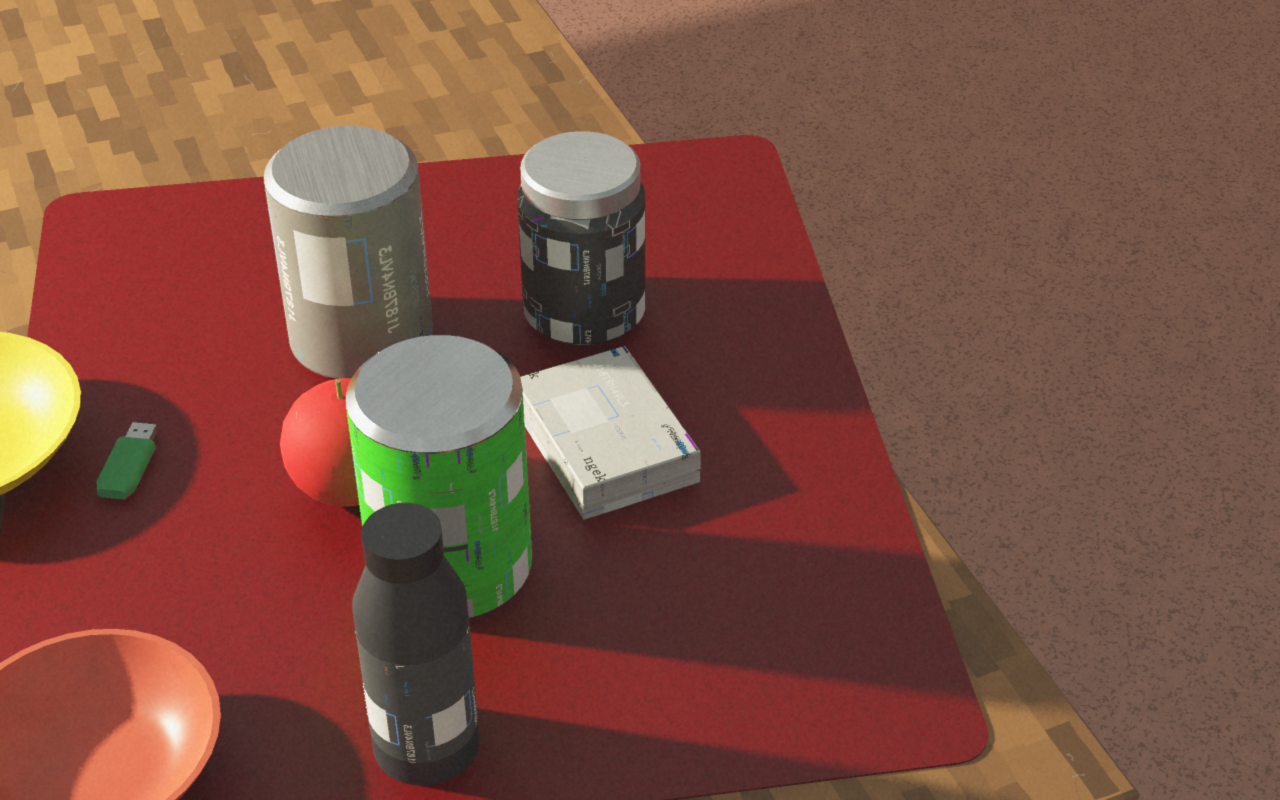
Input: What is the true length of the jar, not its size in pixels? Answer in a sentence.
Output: I'd say 108 mm.
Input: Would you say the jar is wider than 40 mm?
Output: yep
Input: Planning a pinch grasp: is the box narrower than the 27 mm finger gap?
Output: nope
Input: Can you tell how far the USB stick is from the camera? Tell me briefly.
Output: 922 mm or so.
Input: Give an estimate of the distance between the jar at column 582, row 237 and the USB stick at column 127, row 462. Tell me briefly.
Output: approx 244 mm
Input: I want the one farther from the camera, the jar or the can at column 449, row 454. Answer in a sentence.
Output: The farther one is the jar.
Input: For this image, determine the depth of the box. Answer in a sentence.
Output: The box sits about 917 mm away.
